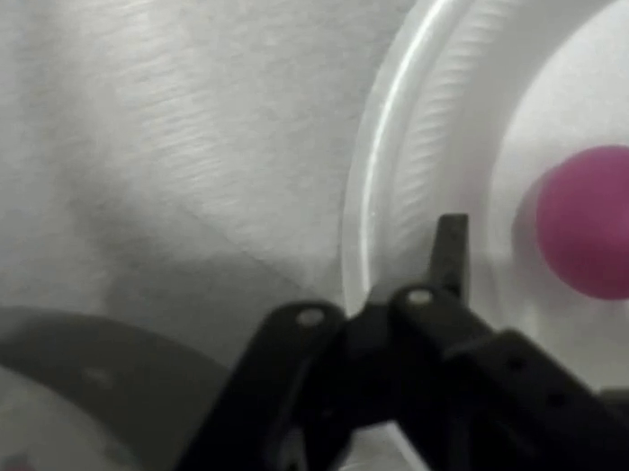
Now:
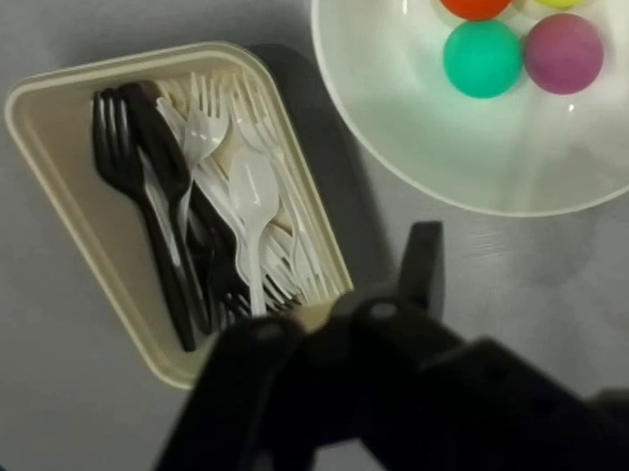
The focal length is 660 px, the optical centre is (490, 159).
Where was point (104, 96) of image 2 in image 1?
out of view
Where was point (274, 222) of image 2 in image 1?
out of view
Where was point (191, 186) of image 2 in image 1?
out of view
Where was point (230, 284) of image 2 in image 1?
out of view
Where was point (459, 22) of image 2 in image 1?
out of view
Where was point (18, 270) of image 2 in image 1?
out of view
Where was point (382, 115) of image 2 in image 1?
out of view
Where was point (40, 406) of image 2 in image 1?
out of view
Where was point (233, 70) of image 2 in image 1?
out of view
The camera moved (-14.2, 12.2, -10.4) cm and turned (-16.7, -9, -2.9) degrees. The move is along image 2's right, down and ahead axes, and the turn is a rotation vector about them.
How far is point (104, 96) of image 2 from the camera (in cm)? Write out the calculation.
In image 1: out of view, so can't triangulate
Depth by eye ≈ 38.0 cm
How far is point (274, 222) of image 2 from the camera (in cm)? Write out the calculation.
In image 1: out of view, so can't triangulate
Depth by eye ≈ 41.8 cm
